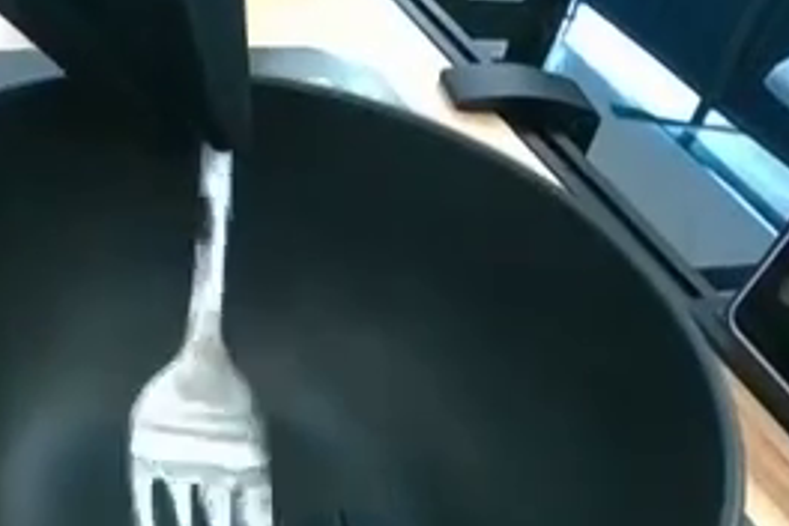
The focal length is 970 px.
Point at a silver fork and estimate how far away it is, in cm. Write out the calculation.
Pixel: (198, 437)
Edges: (132, 412), (254, 398)
Span in pixels = √((254 - 132)² + (412 - 398)²) = 123 px
Physical span ≈ 2.6 cm
Depth = focal length × physical span / span in pixels = 970 × 2.6 / 123 = 20.5 cm
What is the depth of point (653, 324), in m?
0.180
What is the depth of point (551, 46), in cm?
68.5
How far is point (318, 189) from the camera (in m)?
0.212
